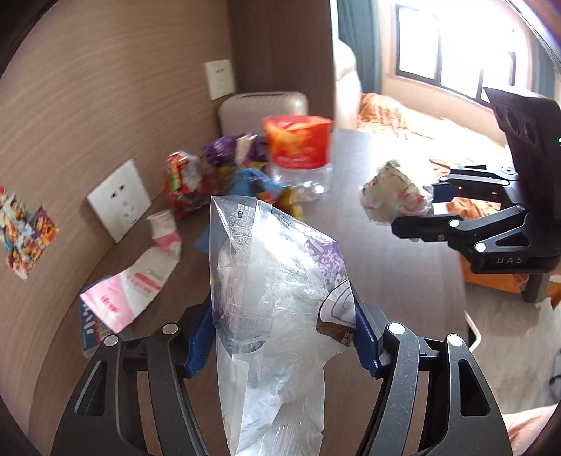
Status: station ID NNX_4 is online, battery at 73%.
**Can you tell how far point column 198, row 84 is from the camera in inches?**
About 12.1 inches.

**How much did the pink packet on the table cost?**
I can't tell its price from a photo.

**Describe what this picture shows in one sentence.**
A black gripper holds a crumpled clear plastic bag over a brown table with a pile of colourful packets on it, while another black gripper on the right holds a crumpled wrapper.

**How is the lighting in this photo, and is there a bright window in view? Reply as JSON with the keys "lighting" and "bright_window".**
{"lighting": "indoor, with daylight coming in", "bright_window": true}

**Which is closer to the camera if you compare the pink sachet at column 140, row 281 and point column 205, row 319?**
Closer: point column 205, row 319

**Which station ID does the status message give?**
NNX_4

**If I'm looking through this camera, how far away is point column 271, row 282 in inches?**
2.9 inches or so.

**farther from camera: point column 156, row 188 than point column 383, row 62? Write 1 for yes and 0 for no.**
0

